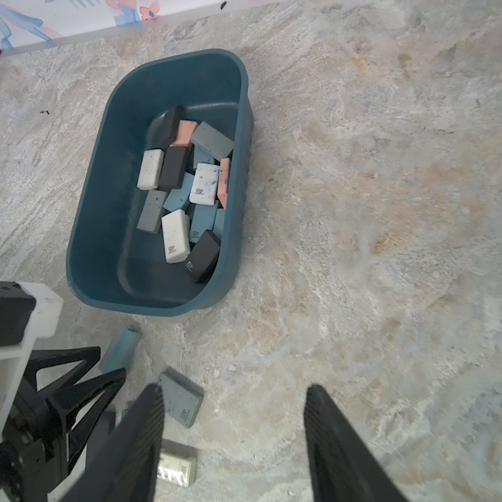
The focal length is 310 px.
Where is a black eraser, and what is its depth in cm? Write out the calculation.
Position in the image: (202, 260)
Edge pixels: (193, 278), (215, 235)
Apparent size = √((215 - 193)² + (278 - 235)²) = 48 px
Actual size ≈ 4.5 cm
Distance = focal length × actual size / apparent size = 310 × 4.5 / 48 = 29.1 cm
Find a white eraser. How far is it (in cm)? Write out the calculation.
Position in the image: (152, 160)
Edge pixels: (146, 189), (154, 149)
Apparent size = √((154 - 146)² + (189 - 149)²) = 41 px
Actual size ≈ 4.7 cm
Distance = focal length × actual size / apparent size = 310 × 4.7 / 41 = 35.5 cm
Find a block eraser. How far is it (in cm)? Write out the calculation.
Position in the image: (174, 221)
Edge pixels: (174, 211), (179, 261)
Apparent size = √((179 - 174)² + (261 - 211)²) = 50 px
Actual size ≈ 4.8 cm
Distance = focal length × actual size / apparent size = 310 × 4.8 / 50 = 29.8 cm
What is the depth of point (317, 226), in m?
0.288
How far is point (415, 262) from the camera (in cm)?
25.1
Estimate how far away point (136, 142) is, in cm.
37.4
